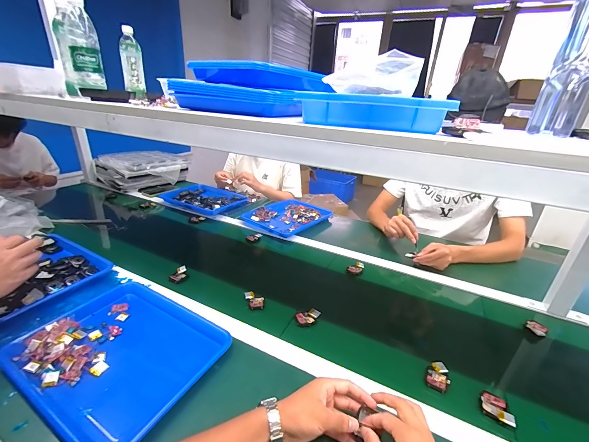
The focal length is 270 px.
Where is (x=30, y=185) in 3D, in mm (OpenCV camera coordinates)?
(-1309, -177, 1353)

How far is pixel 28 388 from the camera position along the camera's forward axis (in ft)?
1.403

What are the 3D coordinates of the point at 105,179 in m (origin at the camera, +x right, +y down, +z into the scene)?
(-0.883, -0.194, 1.274)

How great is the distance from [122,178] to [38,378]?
0.948 metres

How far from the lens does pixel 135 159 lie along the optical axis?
49.43 inches

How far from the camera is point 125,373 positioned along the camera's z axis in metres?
0.467

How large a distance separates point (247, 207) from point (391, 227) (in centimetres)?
60.6

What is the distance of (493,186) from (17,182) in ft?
6.238

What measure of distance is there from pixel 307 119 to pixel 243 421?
42.2 centimetres

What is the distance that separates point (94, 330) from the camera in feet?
1.754

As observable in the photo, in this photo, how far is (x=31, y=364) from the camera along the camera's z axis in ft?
1.494

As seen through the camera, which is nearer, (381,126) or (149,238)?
(381,126)

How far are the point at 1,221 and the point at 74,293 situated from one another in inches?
16.61

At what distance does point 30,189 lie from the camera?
4.465 feet

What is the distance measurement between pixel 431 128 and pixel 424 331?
1031mm

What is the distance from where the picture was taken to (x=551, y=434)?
0.513 metres

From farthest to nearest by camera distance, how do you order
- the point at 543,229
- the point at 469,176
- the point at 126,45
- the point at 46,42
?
the point at 543,229
the point at 46,42
the point at 126,45
the point at 469,176

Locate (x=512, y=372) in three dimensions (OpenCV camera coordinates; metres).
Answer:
(0.608, 0.421, 0.760)

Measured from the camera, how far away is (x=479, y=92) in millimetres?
756

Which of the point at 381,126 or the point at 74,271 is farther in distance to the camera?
the point at 74,271

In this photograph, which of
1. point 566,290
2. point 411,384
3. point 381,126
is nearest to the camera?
point 381,126

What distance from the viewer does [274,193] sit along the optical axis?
1259 mm

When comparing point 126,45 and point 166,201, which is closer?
point 126,45
